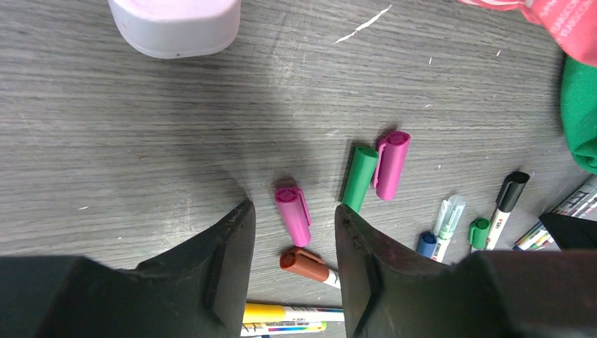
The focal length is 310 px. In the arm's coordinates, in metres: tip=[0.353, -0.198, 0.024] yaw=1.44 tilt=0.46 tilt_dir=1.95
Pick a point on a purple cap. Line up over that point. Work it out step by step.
Purple cap: at (288, 197)
Going straight down, the gripper lands at: (293, 207)
Offset right in the picture ≈ -0.003 m
Offset up in the picture ≈ 0.008 m
Picture right, in the arm's axes = (cos(yaw), sin(yaw)) = (cos(1.44), sin(1.44)) = (0.130, 0.991)
Picture up, in the arm's axes = (-sin(yaw), cos(yaw)) = (-0.991, 0.130)
Move = offset right · picture right + offset up · picture up = -0.003 · (0.130, 0.991) + 0.008 · (-0.991, 0.130) = (-0.008, -0.002) m
Target = tip + move = (0.353, -0.198) + (-0.008, -0.002) = (0.345, -0.200) m
Length of the move = √((-0.008)² + (-0.002)²) = 0.008 m
Lined up to begin with (within 0.02 m)? 0.008 < 0.02, so yes
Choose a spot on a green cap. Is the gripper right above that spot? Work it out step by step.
Green cap: at (365, 156)
Going straight down, the gripper lands at: (293, 207)
Offset right in the picture ≈ 0.035 m
Offset up in the picture ≈ 0.023 m
Picture right, in the arm's axes = (cos(yaw), sin(yaw)) = (cos(1.44), sin(1.44)) = (0.130, 0.991)
Picture up, in the arm's axes = (-sin(yaw), cos(yaw)) = (-0.991, 0.130)
Move = offset right · picture right + offset up · picture up = 0.035 · (0.130, 0.991) + 0.023 · (-0.991, 0.130) = (-0.018, 0.038) m
Target = tip + move = (0.353, -0.198) + (-0.018, 0.038) = (0.335, -0.160) m
Length of the move = √((-0.018)² + 0.038²) = 0.042 m
Lined up (within 0.02 m)? 0.042 ≥ 0.02, so no
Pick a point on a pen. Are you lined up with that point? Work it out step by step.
Pen: at (514, 182)
Going straight down, the gripper lands at: (293, 207)
Offset right in the picture ≈ 0.181 m
Offset up in the picture ≈ -0.042 m, after correcting for the viewing angle (in raw pixels, the point is above the landing spot)
Picture right, in the arm's axes = (cos(yaw), sin(yaw)) = (cos(1.44), sin(1.44)) = (0.130, 0.991)
Picture up, in the arm's axes = (-sin(yaw), cos(yaw)) = (-0.991, 0.130)
Move = offset right · picture right + offset up · picture up = 0.181 · (0.130, 0.991) + (-0.042) · (-0.991, 0.130) = (0.065, 0.174) m
Target = tip + move = (0.353, -0.198) + (0.065, 0.174) = (0.418, -0.024) m
Length of the move = √(0.065² + 0.174²) = 0.186 m
Lined up (within 0.02 m)? 0.186 ≥ 0.02, so no
